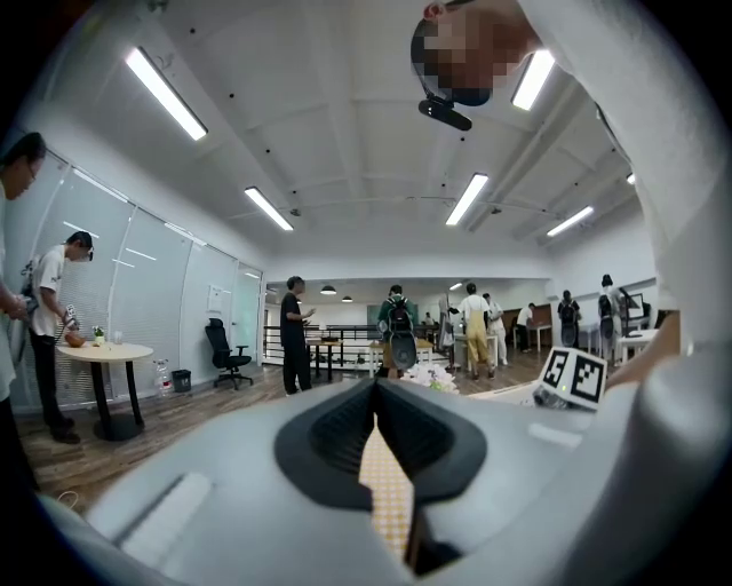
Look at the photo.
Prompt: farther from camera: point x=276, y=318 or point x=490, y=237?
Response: The more distant is point x=276, y=318.

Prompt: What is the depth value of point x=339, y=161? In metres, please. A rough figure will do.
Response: Approximately 2.4 m.

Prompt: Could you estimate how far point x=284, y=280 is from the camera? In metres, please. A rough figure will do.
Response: Looks like 3.8 m.

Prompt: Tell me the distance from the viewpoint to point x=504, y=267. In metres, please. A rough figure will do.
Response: Point x=504, y=267 sits about 3.5 m away.

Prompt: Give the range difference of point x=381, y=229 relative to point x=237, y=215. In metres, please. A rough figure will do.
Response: 1.4 m, approximately.

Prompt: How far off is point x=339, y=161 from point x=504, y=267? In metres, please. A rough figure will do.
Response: I get 4.2 m.

